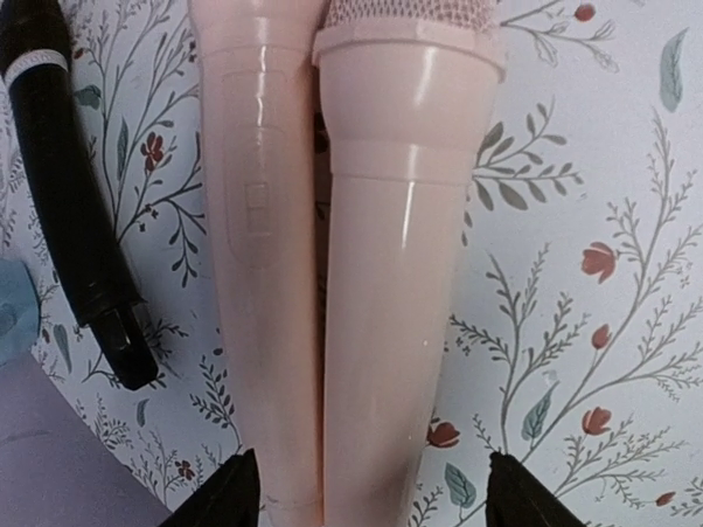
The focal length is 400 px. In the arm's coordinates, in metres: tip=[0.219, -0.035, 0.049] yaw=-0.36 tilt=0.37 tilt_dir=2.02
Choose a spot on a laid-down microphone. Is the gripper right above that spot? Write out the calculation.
Laid-down microphone: at (397, 293)
Going straight down, the gripper lands at: (386, 443)
Offset right in the image ≈ 0.004 m
Offset up in the image ≈ 0.046 m
Image right, in the arm's axes = (cos(yaw), sin(yaw)) = (cos(-0.36), sin(-0.36)) = (0.936, -0.352)
Image up, in the arm's axes = (-sin(yaw), cos(yaw)) = (0.352, 0.936)
Move = offset right × image right + offset up × image up = 0.004 × (0.936, -0.352) + 0.046 × (0.352, 0.936) = (0.020, 0.042) m
New position = tip + move = (0.219, -0.035) + (0.020, 0.042) = (0.239, 0.007) m
Length of the move = √(0.020² + 0.042²) = 0.047 m
Lined up (within 0.02 m)? 0.047 ≥ 0.02, so no
